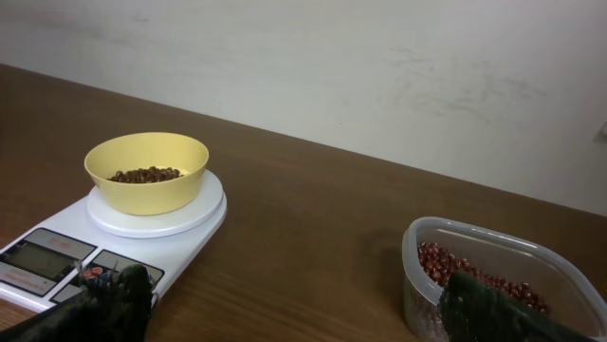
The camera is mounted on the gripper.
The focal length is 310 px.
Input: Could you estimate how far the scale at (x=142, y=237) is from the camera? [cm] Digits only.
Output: 29.8
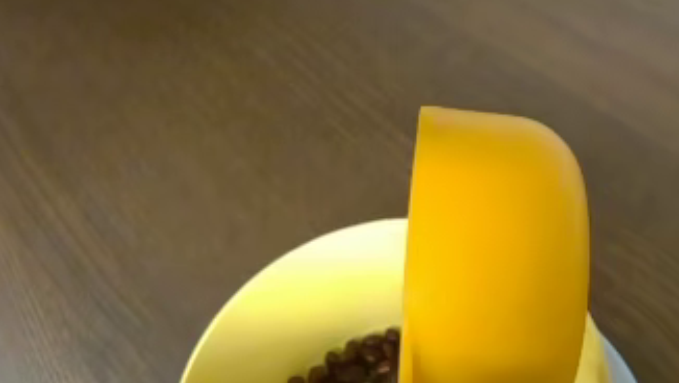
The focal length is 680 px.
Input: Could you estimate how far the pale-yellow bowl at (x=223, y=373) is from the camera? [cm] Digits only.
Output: 20.5
